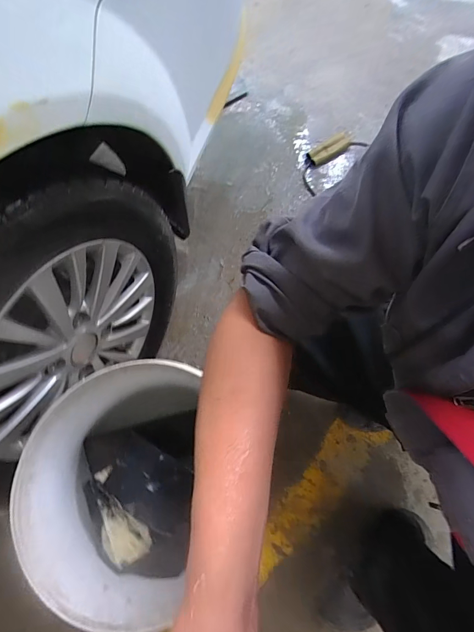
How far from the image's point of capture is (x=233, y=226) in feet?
3.388

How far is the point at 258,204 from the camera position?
106.3cm

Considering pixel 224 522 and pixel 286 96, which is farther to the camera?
pixel 286 96

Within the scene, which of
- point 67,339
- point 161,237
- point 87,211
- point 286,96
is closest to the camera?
point 87,211

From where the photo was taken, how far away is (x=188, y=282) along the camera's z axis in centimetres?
94.5

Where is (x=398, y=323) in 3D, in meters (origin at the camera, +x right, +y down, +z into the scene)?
(0.144, 0.007, 0.307)

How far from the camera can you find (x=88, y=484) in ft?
1.869

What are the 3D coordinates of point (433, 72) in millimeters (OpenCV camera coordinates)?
(134, -166, 235)

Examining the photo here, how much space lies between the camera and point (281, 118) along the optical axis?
3.956ft

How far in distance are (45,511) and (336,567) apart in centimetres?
55.7

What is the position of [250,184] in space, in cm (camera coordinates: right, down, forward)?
(4.3, -41.7, 109.4)

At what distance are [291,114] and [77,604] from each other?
1.377 metres

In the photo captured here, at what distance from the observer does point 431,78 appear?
9.26 inches

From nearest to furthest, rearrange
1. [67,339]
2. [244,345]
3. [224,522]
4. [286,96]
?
[224,522]
[244,345]
[67,339]
[286,96]

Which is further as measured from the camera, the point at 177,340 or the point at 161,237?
the point at 177,340

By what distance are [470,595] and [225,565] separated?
57.8cm

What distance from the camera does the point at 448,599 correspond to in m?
0.546

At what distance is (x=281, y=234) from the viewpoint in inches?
12.38

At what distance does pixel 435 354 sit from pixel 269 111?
3.920 feet

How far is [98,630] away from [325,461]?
0.533 meters

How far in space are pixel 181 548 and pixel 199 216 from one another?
836 millimetres

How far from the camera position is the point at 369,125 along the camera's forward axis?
1.166 metres

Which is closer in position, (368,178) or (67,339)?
(368,178)
